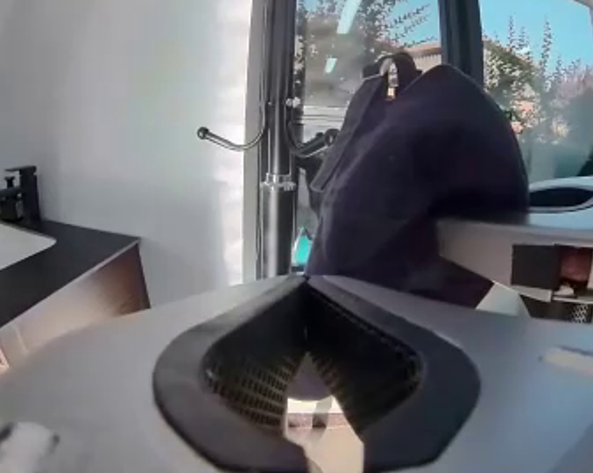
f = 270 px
The camera's distance to point (x=219, y=205) comes out to 658mm.
Point (x=66, y=75) appears at a camera distance of 534mm.
From where the picture was taken, point (x=191, y=283) is about 747mm away.
In this image, the depth of point (x=382, y=316) is roughly 83mm.
